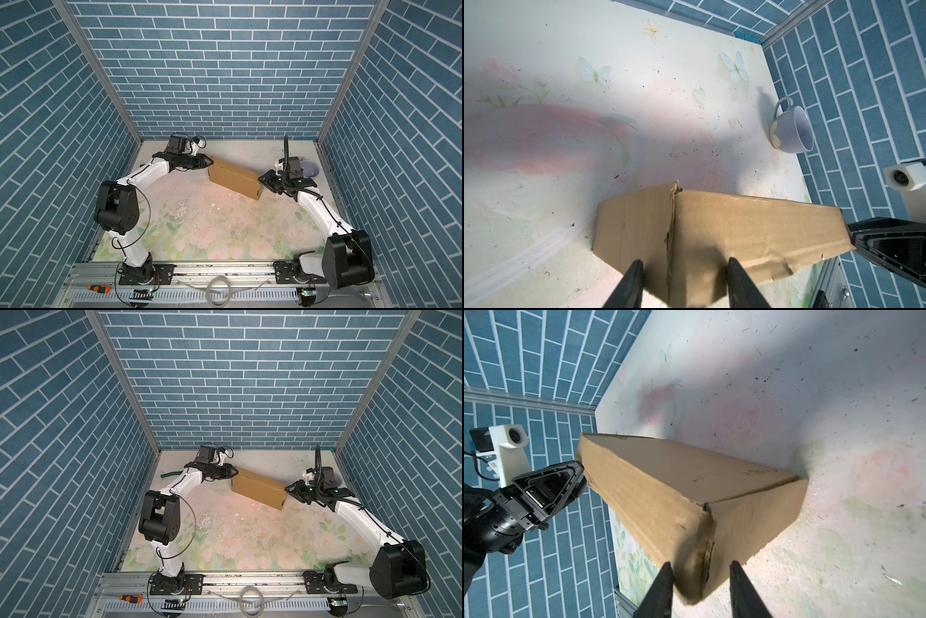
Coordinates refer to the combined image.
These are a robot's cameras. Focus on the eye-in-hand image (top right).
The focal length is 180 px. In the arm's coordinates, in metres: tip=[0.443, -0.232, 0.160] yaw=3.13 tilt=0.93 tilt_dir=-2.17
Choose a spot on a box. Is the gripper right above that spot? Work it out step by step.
Box: pixel (738, 232)
Spot straight below the gripper: (681, 267)
Offset right in the picture ~ 0.034 m
Offset up in the picture ~ 0.014 m
Picture right, in the arm's axes = (cos(yaw), sin(yaw)) = (cos(3.13), sin(3.13)) = (-1.000, 0.012)
Picture up, in the arm's axes = (-sin(yaw), cos(yaw)) = (-0.012, -1.000)
Move = offset right * picture right + offset up * picture up = 0.034 * (-1.000, 0.012) + 0.014 * (-0.012, -1.000) = (-0.034, -0.014) m
New position = tip + move = (0.443, -0.232) + (-0.034, -0.014) = (0.409, -0.246) m
Distance to move = sqrt((-0.034)**2 + (-0.014)**2) = 0.037 m
Lined up (within 0.02 m)? 0.037 >= 0.02, so no
